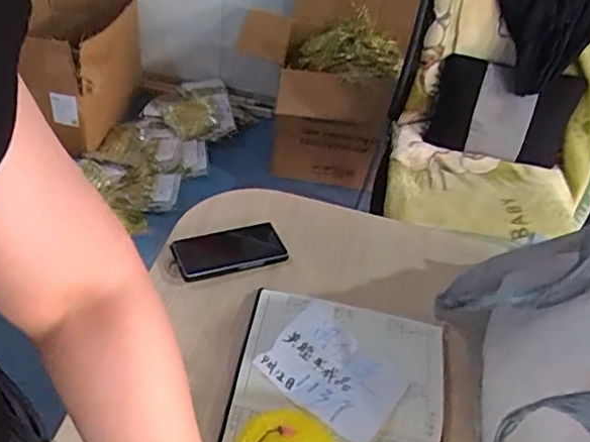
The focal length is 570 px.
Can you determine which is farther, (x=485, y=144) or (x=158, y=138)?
(x=158, y=138)

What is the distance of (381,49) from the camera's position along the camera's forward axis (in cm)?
198.5

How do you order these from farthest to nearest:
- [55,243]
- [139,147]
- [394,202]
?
[139,147], [394,202], [55,243]

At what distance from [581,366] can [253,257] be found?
468 mm

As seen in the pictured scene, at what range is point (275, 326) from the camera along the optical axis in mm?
734

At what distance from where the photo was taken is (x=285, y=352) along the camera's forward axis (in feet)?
2.346

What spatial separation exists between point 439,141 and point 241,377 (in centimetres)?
105.9

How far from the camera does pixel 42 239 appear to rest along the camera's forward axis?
0.326 metres

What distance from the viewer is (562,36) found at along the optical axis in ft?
4.760

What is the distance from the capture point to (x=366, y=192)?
197.0 cm

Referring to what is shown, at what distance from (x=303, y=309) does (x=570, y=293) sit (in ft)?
1.022

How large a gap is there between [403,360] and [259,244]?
270 millimetres

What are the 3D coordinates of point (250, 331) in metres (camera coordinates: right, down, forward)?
(-0.059, 0.144, 0.738)

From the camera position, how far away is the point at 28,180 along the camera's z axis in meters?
0.318

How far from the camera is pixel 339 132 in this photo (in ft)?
6.035

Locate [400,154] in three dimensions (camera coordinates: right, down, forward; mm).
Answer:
(266, -168, 1528)

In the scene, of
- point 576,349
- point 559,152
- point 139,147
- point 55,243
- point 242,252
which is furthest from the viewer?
point 139,147

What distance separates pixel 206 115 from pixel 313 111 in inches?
19.87

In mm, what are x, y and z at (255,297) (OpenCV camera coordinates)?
(-58, 109, 809)

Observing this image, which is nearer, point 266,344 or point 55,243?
point 55,243

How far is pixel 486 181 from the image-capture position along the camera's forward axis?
151.8cm

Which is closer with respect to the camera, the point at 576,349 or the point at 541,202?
the point at 576,349

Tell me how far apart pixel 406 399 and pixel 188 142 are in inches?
58.18
